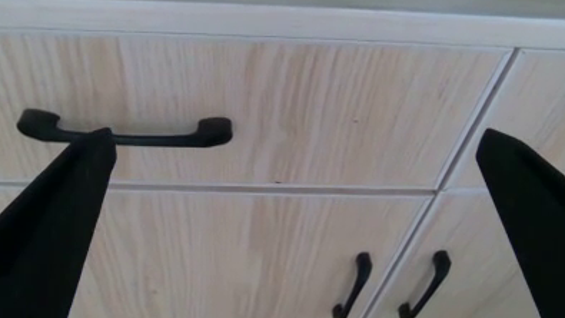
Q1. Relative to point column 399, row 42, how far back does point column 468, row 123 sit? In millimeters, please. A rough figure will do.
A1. 51 mm

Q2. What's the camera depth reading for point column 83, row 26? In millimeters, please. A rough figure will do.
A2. 248 mm

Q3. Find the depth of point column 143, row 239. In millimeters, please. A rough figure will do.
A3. 386 mm

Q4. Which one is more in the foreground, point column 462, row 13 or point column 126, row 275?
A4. point column 462, row 13

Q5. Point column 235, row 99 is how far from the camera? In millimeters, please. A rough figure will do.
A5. 295 mm

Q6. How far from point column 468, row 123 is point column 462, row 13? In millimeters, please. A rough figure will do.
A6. 90 mm

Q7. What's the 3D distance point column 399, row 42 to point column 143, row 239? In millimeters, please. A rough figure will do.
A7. 253 mm

